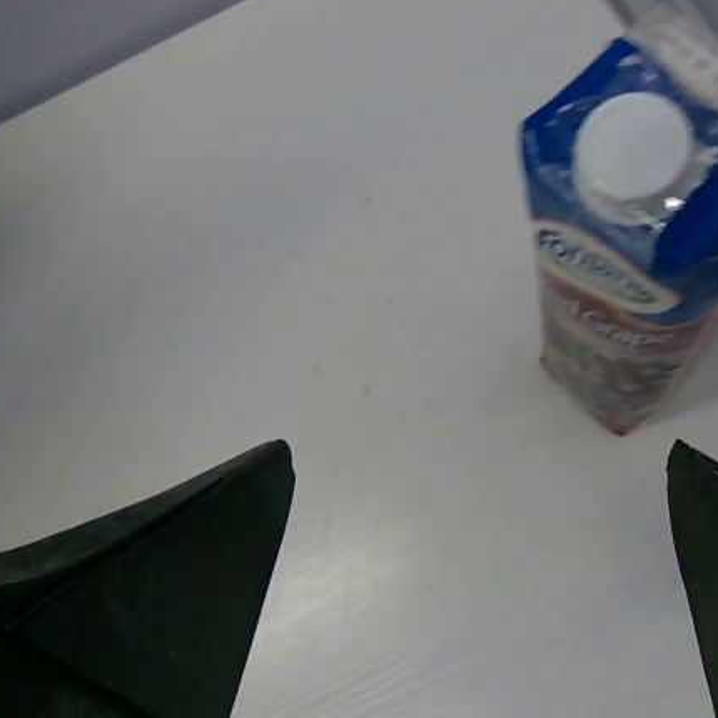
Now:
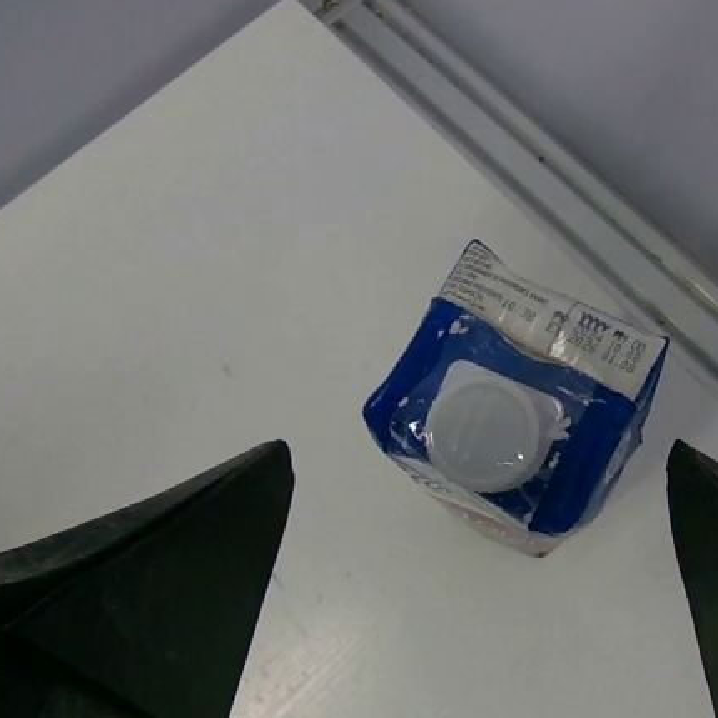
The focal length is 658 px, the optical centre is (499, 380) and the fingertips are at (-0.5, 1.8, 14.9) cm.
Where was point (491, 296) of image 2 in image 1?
[668, 42]
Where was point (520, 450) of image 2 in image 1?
[669, 164]
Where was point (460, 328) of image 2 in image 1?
[631, 61]
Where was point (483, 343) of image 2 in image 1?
[651, 76]
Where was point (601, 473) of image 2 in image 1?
out of view
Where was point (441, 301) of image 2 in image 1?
[620, 41]
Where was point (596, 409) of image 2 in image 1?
out of view
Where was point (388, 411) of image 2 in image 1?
[547, 117]
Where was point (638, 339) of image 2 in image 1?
out of view
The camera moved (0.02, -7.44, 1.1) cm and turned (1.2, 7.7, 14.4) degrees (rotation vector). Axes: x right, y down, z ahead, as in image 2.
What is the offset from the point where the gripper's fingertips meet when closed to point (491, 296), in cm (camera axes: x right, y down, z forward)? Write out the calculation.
Same point in image 1: (668, 42)
Lens distortion: small
With the camera's turn undone = (668, 42) rotated by (-1.2, -7.7, -14.4) degrees = (492, 45)
Parallax in y = 45 − 296 = -251 px
Pixels from centre = 45 − 380 = -335 px
Depth = (focal length × move down − pixels from centre × move ahead) / parallax = (658 × (-7.44) − (-335) × 1.1) / (-251) = (-4895.52 − (-368.5)) / (-251) = -4527.02 / (-251) = 18.0 cm
Right of the camera = (x − centre x) × depth / focal length = (491 − 499) × 18.0 / 658 = -0.2 cm
Down from the camera = (y − centre y) × depth / focal length = (296 − 380) × 18.0 / 658 = -2.3 cm
From the fingertips = (right, down, depth) − fingertips = (-0.2, -2.3, 18.0) − (-0.5, 1.8, 14.9) = (0.3, -4.1, 3.1) cm
Would closing now pinch that exact spot? no
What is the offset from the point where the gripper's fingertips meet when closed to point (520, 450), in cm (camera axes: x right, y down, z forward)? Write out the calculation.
Same point in image 1: (669, 164)
Lens distortion: small
With the camera's turn undone = (669, 164) rotated by (-1.2, -7.7, -14.4) degrees = (522, 160)
Parallax in y = 160 − 450 = -290 px
Pixels from centre = 160 − 380 = -220 px
Depth = (focal length × move down − pixels from centre × move ahead) / parallax = (658 × (-7.44) − (-220) × 1.1) / (-290) = (-4895.52 − (-242)) / (-290) = -4653.52 / (-290) = 16.0 cm
Right of the camera = (x − centre x) × depth / focal length = (520 − 499) × 16.0 / 658 = 0.5 cm
Down from the camera = (y − centre y) × depth / focal length = (450 − 380) × 16.0 / 658 = 1.7 cm
From the fingertips = (right, down, depth) − fingertips = (0.5, 1.7, 16.0) − (-0.5, 1.8, 14.9) = (1.0, -0.1, 1.1) cm
Would closing now pinch that exact spot? maybe
